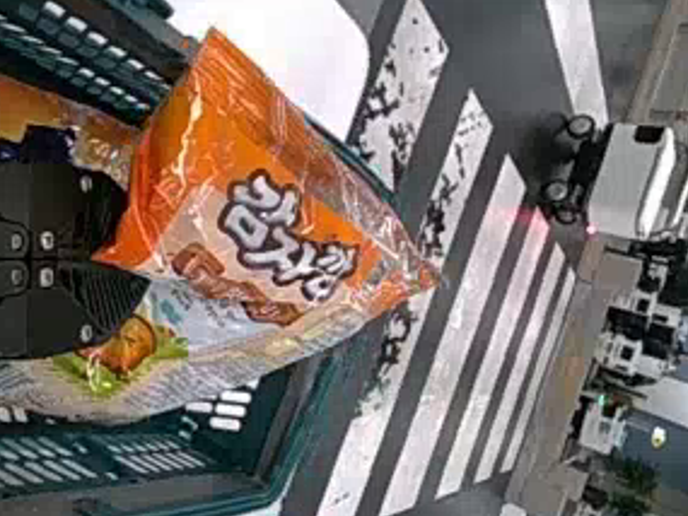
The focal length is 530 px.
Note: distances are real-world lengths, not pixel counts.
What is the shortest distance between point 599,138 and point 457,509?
313.5cm

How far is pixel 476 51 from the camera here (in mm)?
2468

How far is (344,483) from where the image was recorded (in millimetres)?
2491

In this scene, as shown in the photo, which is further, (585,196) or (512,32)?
(585,196)

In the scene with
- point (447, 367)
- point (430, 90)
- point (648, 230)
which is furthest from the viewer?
point (648, 230)

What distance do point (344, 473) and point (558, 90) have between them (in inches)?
113.35

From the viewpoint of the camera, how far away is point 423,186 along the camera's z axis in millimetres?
2375

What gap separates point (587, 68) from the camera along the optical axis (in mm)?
4088

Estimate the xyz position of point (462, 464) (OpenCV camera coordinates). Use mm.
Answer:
(900, 1585, 4062)

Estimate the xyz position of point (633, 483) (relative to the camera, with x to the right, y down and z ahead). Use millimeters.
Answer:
(6345, 4971, 11802)

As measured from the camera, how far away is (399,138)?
6.881 ft

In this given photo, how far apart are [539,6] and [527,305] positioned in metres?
2.381

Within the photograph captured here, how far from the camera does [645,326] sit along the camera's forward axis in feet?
26.670

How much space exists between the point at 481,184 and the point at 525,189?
0.791 meters

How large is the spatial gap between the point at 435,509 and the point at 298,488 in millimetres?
2079

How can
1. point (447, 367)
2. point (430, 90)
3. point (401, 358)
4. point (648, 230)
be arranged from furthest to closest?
point (648, 230), point (447, 367), point (401, 358), point (430, 90)

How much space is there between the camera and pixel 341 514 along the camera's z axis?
8.406 ft

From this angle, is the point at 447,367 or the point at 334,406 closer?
the point at 334,406

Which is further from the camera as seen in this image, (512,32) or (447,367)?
(447,367)

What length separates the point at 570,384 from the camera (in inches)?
263.37

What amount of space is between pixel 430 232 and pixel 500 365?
211.3 centimetres

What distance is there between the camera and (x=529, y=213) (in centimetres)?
383.2

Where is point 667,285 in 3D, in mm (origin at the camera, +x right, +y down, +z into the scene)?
(5181, 446, 8671)
